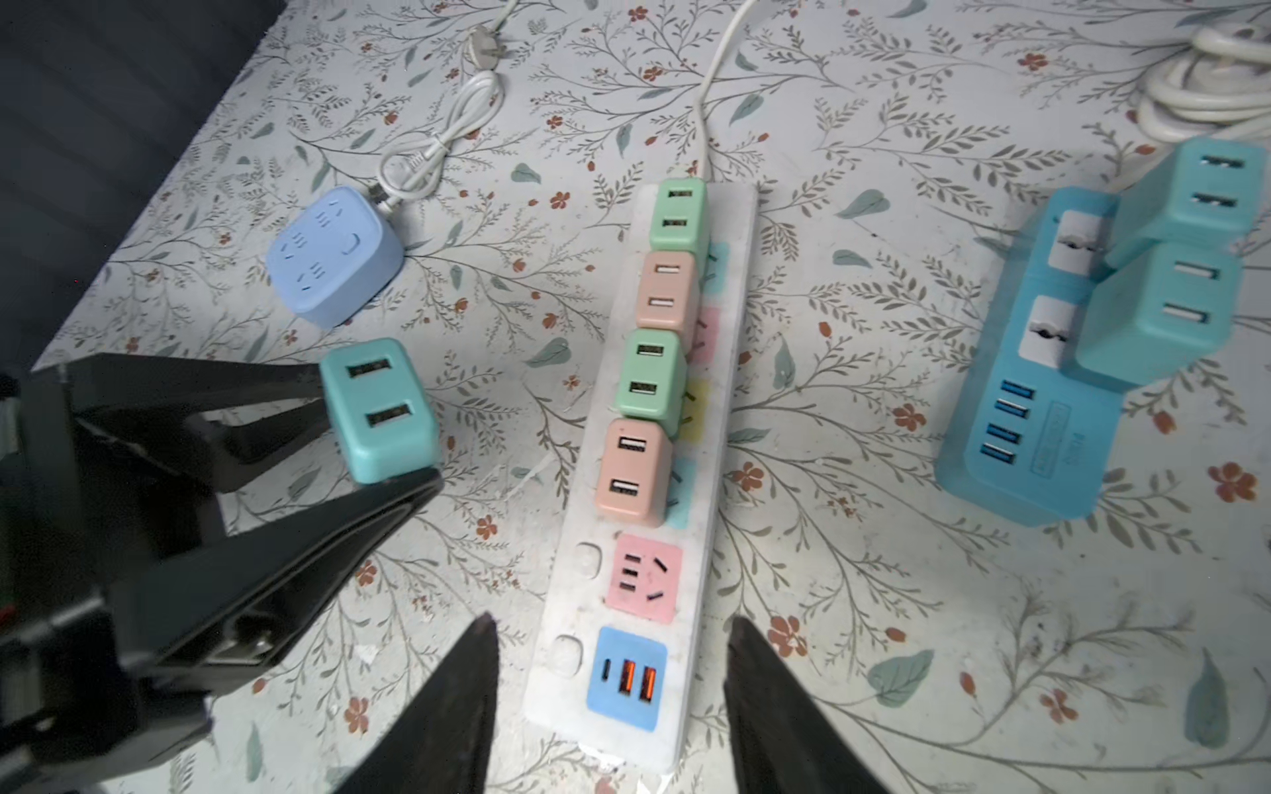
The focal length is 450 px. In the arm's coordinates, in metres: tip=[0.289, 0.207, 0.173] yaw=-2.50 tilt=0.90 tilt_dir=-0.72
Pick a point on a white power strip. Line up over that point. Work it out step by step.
White power strip: pixel (576, 613)
Going straight down, the gripper lands at: (676, 611)
Error right in the image ~ -0.051 m
Error up in the image ~ -0.001 m
Image right, in the arm's axes = (cos(yaw), sin(yaw)) = (cos(-2.50), sin(-2.50)) = (-0.801, -0.598)
Image up, in the arm's axes = (-sin(yaw), cos(yaw)) = (0.598, -0.801)
Move = error right * image right + error up * image up = -0.051 * (-0.801, -0.598) + (-0.001) * (0.598, -0.801) = (0.040, 0.031) m
Goal = tip + move = (0.289, 0.207) + (0.040, 0.031) = (0.329, 0.238) m
Length of the move = sqrt(0.040**2 + 0.031**2) = 0.051 m
Lined up already (within 0.02 m)? 0.051 >= 0.02, so no
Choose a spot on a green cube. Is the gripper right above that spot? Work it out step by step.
Green cube: pixel (682, 216)
Going straight down, the gripper lands at: (676, 611)
Error right in the image ~ 0.019 m
Error up in the image ~ 0.174 m
Image right, in the arm's axes = (cos(yaw), sin(yaw)) = (cos(-2.50), sin(-2.50)) = (-0.801, -0.598)
Image up, in the arm's axes = (-sin(yaw), cos(yaw)) = (0.598, -0.801)
Move = error right * image right + error up * image up = 0.019 * (-0.801, -0.598) + 0.174 * (0.598, -0.801) = (0.089, -0.151) m
Goal = tip + move = (0.289, 0.207) + (0.089, -0.151) = (0.378, 0.056) m
Length of the move = sqrt(0.089**2 + (-0.151)**2) = 0.175 m
Lined up (within 0.02 m)? 0.175 >= 0.02, so no
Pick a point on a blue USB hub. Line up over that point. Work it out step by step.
Blue USB hub: pixel (1021, 461)
Going straight down, the gripper lands at: (676, 611)
Error right in the image ~ 0.157 m
Error up in the image ~ 0.058 m
Image right, in the arm's axes = (cos(yaw), sin(yaw)) = (cos(-2.50), sin(-2.50)) = (-0.801, -0.598)
Image up, in the arm's axes = (-sin(yaw), cos(yaw)) = (0.598, -0.801)
Move = error right * image right + error up * image up = 0.157 * (-0.801, -0.598) + 0.058 * (0.598, -0.801) = (-0.091, -0.140) m
Goal = tip + move = (0.289, 0.207) + (-0.091, -0.140) = (0.198, 0.067) m
Length of the move = sqrt((-0.091)**2 + (-0.140)**2) = 0.167 m
Lined up already (within 0.02 m)? 0.167 >= 0.02, so no
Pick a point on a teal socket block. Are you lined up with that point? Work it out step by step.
Teal socket block: pixel (373, 390)
Going straight down, the gripper lands at: (676, 611)
Error right in the image ~ -0.078 m
Error up in the image ~ 0.064 m
Image right, in the arm's axes = (cos(yaw), sin(yaw)) = (cos(-2.50), sin(-2.50)) = (-0.801, -0.598)
Image up, in the arm's axes = (-sin(yaw), cos(yaw)) = (0.598, -0.801)
Move = error right * image right + error up * image up = -0.078 * (-0.801, -0.598) + 0.064 * (0.598, -0.801) = (0.101, -0.005) m
Goal = tip + move = (0.289, 0.207) + (0.101, -0.005) = (0.390, 0.202) m
Length of the move = sqrt(0.101**2 + (-0.005)**2) = 0.101 m
Lined up (within 0.02 m)? 0.101 >= 0.02, so no
